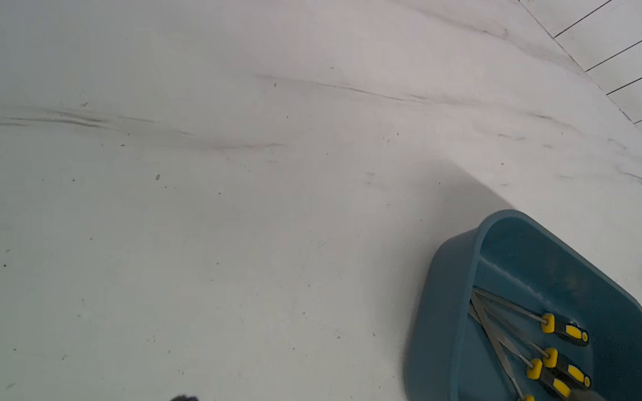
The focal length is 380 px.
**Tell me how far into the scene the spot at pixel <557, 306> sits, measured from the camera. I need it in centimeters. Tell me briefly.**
The z-distance from the camera to the spot at pixel <557, 306> is 35.4 cm.

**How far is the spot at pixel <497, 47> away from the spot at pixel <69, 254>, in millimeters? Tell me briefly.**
The distance from the spot at pixel <497, 47> to the spot at pixel <69, 254> is 440 mm.

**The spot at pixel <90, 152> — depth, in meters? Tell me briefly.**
From the viewpoint of this photo, the spot at pixel <90, 152> is 0.224 m away.

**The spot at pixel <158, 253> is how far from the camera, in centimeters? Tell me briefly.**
In camera coordinates, the spot at pixel <158, 253> has a depth of 22.8 cm.

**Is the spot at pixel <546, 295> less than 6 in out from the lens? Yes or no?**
no

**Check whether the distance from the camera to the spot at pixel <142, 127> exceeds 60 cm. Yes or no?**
no

